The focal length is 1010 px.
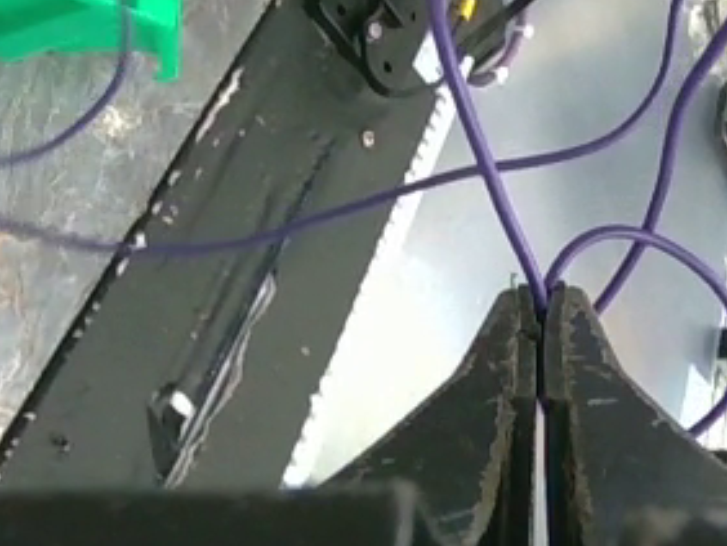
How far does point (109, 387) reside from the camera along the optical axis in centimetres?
39.6

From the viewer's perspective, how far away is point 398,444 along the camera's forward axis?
0.091 meters

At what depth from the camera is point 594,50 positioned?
2.301 feet

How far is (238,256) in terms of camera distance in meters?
0.445

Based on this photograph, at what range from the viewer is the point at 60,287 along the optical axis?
0.385 meters

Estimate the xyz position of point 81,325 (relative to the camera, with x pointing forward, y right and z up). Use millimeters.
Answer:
(390, -99, -18)

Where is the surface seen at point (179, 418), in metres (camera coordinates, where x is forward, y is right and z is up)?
(0.414, -0.068, -0.055)

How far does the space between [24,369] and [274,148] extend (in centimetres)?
14.7

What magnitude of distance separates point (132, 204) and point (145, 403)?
0.247 ft

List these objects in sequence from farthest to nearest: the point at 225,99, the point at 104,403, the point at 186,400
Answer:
1. the point at 225,99
2. the point at 186,400
3. the point at 104,403

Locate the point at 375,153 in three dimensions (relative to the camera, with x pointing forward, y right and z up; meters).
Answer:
(0.511, 0.007, 0.060)

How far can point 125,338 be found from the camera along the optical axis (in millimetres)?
402

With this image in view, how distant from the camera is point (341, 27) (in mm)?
491

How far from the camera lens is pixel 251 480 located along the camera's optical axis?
1.435 ft

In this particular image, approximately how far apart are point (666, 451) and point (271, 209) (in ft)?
1.262

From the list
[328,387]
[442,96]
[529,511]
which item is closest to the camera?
[529,511]

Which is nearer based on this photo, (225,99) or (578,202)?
(225,99)

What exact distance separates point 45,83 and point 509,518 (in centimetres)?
34.8

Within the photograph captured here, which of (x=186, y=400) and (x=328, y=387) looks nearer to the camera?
(x=186, y=400)

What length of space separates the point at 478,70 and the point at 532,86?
0.064 metres

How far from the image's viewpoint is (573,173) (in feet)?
2.181

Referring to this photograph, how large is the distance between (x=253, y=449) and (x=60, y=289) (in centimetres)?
10.6

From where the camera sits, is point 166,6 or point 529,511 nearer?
point 529,511
